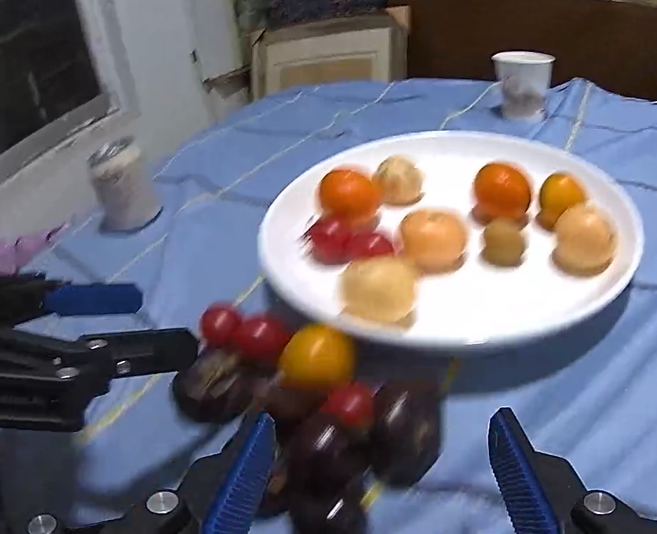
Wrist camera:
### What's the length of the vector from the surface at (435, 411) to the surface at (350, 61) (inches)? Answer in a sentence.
Going straight from the surface at (435, 411) to the surface at (350, 61) covers 57.6 in.

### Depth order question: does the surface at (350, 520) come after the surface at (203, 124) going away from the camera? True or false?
False.

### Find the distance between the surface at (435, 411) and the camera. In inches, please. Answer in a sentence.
From where the picture was taken, the surface at (435, 411) is about 6.9 in away.

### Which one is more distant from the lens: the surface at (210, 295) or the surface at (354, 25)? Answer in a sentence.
In this photo, of the surface at (210, 295) and the surface at (354, 25), the more distant one is the surface at (354, 25).

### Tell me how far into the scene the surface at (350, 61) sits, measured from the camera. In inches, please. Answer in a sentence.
From the lens, the surface at (350, 61) is about 55.6 in away.

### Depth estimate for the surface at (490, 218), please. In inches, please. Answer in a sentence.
The surface at (490, 218) appears at a camera distance of 12.1 in.

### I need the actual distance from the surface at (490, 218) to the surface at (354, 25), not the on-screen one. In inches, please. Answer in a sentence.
The actual distance between the surface at (490, 218) and the surface at (354, 25) is close to 52.7 in.

